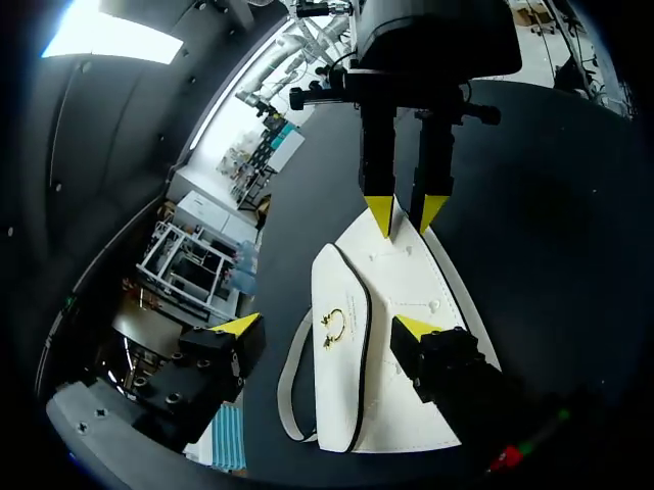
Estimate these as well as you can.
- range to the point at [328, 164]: 601mm
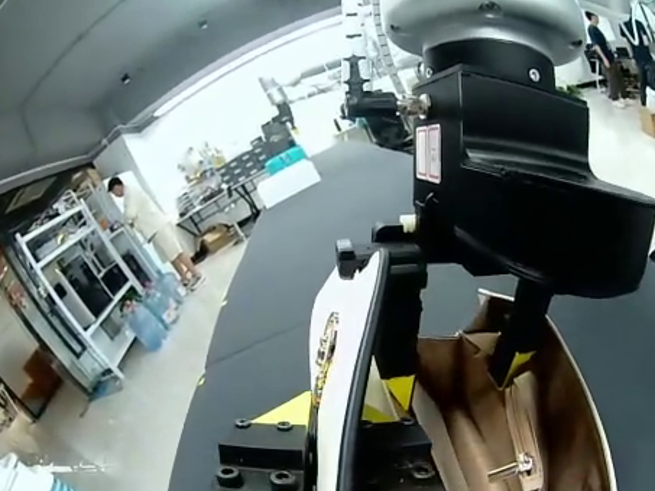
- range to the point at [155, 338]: 2742mm
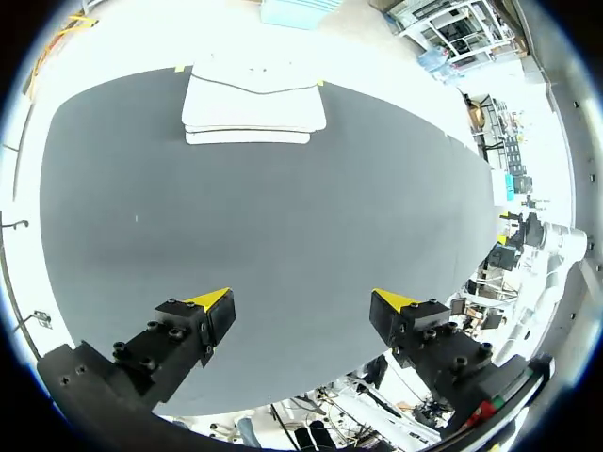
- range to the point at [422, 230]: 486mm
